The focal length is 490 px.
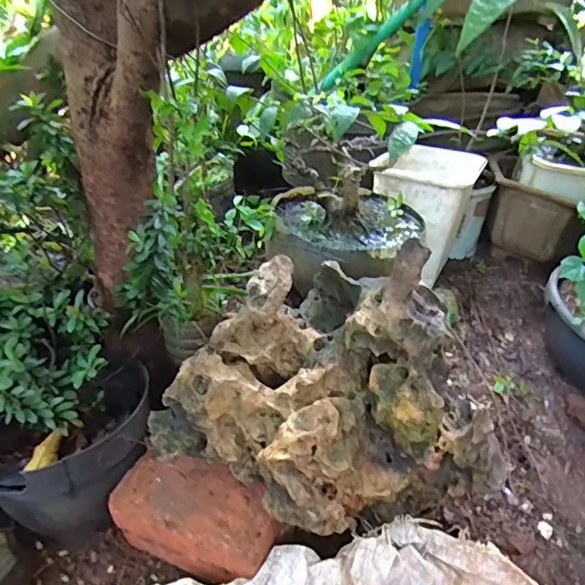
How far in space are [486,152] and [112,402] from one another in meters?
1.01

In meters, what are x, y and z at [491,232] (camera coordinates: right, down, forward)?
(0.489, -0.148, 1.204)

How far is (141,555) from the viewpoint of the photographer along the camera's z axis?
2.046ft

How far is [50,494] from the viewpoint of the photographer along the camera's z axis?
558mm

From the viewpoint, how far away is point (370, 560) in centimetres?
54.5

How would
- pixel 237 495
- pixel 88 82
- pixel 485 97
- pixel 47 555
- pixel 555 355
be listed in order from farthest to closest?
pixel 485 97 > pixel 555 355 > pixel 47 555 > pixel 237 495 > pixel 88 82

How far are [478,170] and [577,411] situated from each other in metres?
0.49

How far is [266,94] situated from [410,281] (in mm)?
748

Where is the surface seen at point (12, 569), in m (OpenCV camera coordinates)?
(-0.322, 0.318, 0.562)

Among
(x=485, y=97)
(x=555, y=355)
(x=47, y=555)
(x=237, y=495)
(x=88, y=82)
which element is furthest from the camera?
(x=485, y=97)

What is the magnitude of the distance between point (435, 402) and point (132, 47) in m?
0.47

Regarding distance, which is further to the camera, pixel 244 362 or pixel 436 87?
pixel 436 87

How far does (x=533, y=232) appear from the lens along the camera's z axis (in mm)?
1152

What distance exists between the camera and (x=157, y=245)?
21.34 inches

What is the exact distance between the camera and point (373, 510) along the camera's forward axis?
1.911 ft

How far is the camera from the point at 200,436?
572mm

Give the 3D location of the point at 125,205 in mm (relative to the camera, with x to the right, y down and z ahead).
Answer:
(-198, -103, 579)

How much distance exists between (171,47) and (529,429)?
74.7cm

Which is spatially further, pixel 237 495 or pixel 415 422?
pixel 237 495

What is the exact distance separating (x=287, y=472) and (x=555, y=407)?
543mm

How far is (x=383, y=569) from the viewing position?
1.780 feet

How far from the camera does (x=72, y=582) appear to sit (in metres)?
0.60
